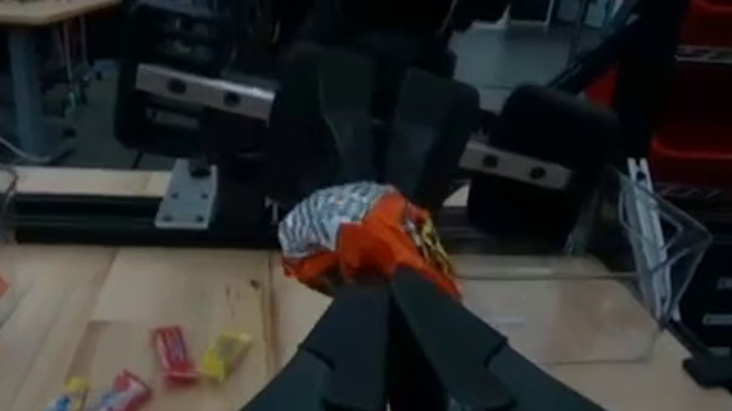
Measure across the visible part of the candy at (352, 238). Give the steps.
True size ≈ 3.8 cm
Edge pixels: (278, 236), (439, 241)
Size in pixels = √((439 − 278)² + (241 − 236)²) = 161 px
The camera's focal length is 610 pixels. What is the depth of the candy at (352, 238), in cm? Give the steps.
Distance = focal length × true size ÷ size in pixels = 610 × 3.8 ÷ 161 = 14.4 cm
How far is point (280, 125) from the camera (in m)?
0.213
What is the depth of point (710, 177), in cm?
144.1
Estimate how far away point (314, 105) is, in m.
0.206
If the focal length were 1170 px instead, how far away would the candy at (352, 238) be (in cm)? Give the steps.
Distance = focal length × true size ÷ size in pixels = 1170 × 3.8 ÷ 161 = 27.6 cm
